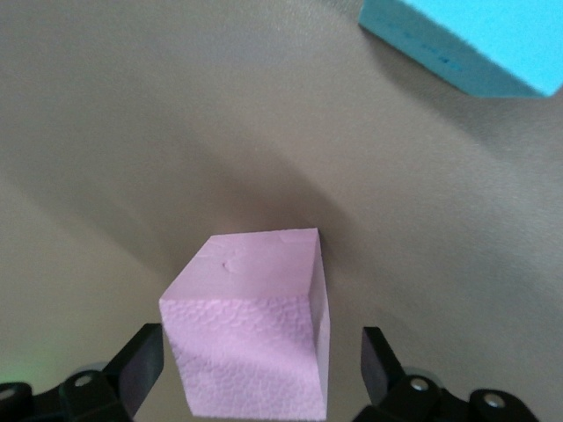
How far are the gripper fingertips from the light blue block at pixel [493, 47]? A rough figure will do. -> ~15 centimetres
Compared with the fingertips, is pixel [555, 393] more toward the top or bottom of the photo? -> bottom
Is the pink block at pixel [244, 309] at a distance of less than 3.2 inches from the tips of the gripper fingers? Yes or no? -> yes
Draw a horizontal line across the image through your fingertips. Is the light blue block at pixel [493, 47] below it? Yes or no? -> no
